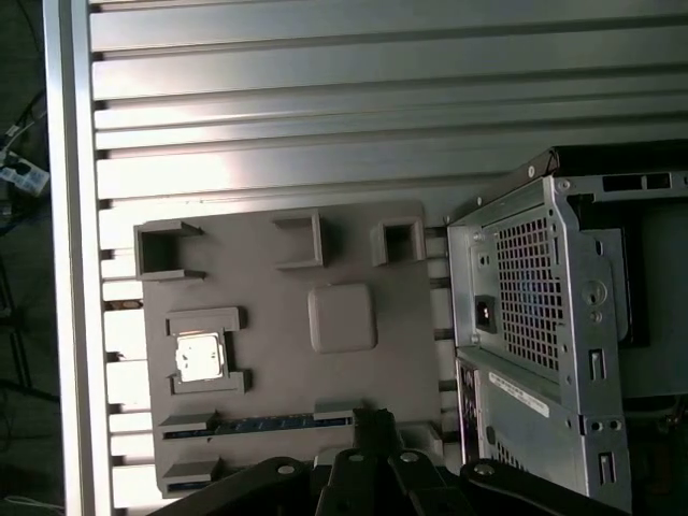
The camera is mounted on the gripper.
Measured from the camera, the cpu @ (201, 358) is 0.309 metres away.
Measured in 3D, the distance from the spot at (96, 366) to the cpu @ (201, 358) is 0.091 metres.
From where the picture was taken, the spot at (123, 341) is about 0.329 metres away.
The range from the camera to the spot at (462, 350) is 0.307 metres.
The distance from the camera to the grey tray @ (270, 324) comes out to 0.324 metres.
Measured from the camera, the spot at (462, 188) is 0.336 metres away.
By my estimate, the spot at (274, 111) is 0.337 metres from the camera.
